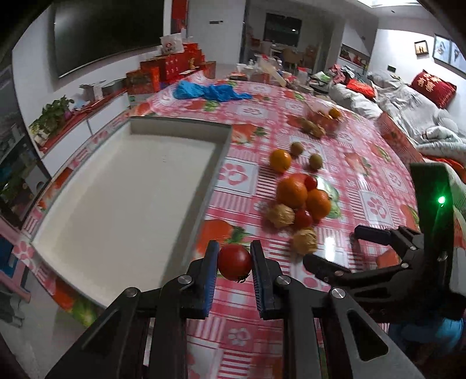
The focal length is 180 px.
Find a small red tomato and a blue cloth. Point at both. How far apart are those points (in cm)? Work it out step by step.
Small red tomato: pixel (235, 261), depth ≈ 10.4 cm
Blue cloth: pixel (208, 91), depth ≈ 46.3 cm
Difference in the image plane ≈ 36.7 cm
Depth difference = 46.3 - 10.4 = 35.9 cm
Distance = sqrt(difference in the image plane^2 + depth difference^2) = sqrt(36.7^2 + 35.9^2) = 51.3 cm
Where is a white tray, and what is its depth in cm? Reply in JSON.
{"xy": [122, 198], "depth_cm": 20.4}
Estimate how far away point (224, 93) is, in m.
0.450
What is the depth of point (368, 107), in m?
1.222
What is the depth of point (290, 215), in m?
0.193
